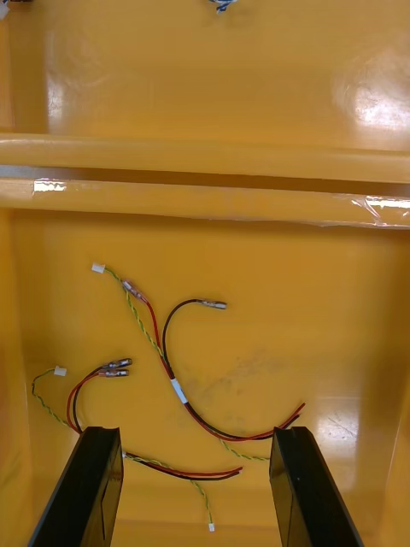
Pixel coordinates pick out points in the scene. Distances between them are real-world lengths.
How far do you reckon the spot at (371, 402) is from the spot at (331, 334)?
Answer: 0.069 m
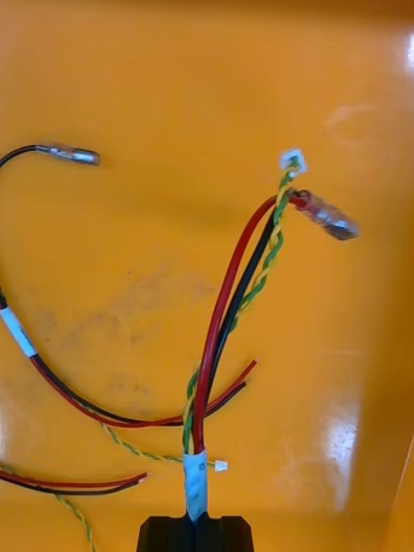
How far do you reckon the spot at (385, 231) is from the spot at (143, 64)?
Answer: 0.110 m
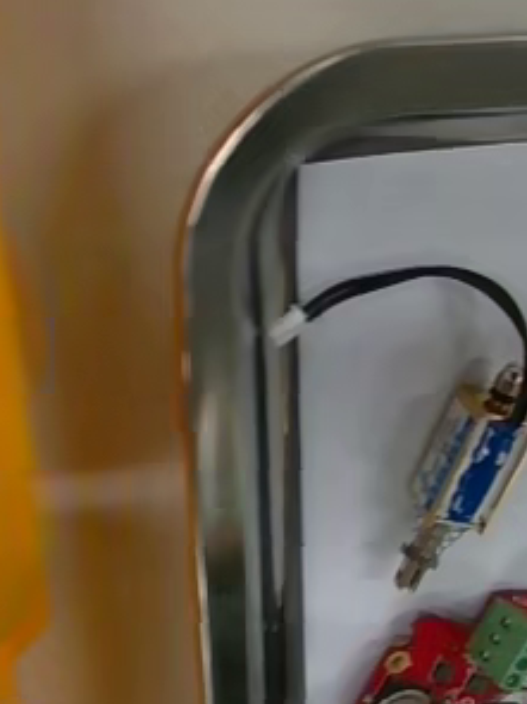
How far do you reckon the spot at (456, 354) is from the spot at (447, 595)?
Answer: 0.068 m
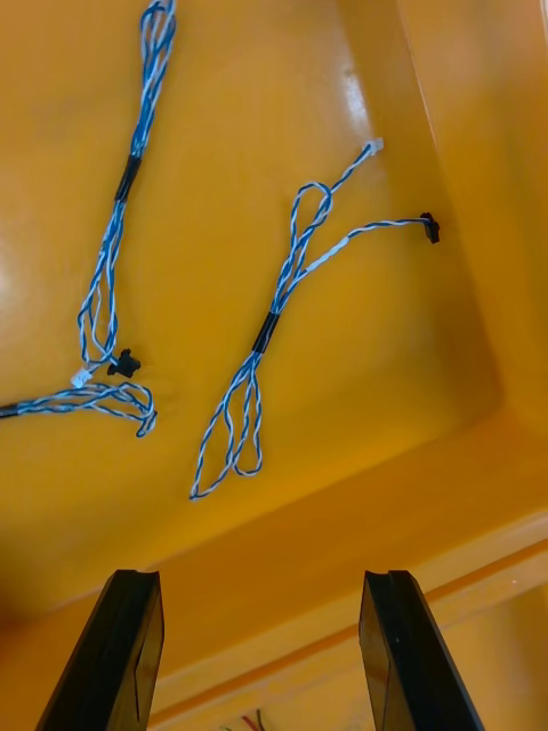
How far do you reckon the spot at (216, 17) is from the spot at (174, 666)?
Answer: 0.257 m
